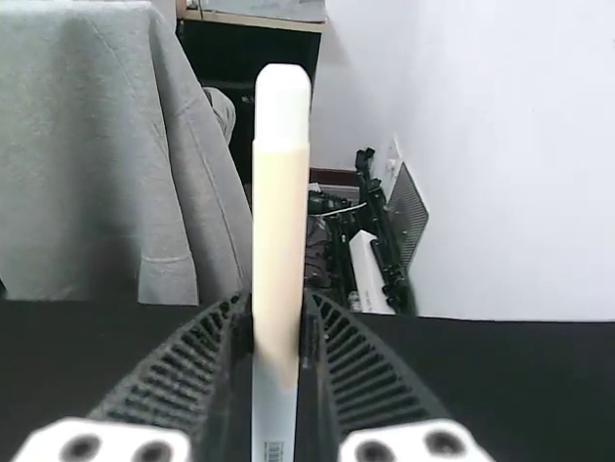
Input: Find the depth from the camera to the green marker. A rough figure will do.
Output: Not in view.
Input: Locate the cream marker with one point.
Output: <281, 174>
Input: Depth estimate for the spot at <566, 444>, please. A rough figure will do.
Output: Around 0.38 meters.
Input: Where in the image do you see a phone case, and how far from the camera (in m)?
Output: Not in view.
